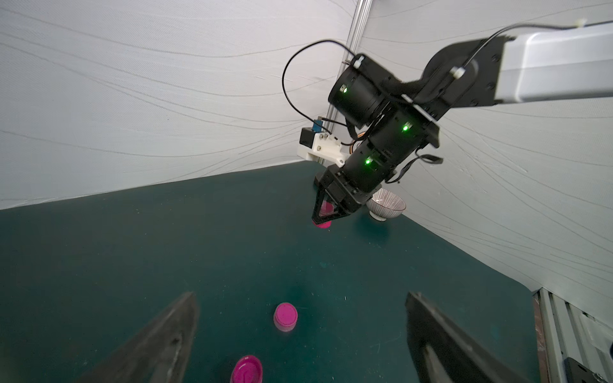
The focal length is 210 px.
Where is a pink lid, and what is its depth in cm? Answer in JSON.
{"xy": [247, 369], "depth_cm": 22.7}
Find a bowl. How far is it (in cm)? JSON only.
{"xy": [386, 205], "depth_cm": 61.4}
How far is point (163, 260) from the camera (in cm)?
33.7
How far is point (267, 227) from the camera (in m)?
0.46
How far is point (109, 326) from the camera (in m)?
0.25
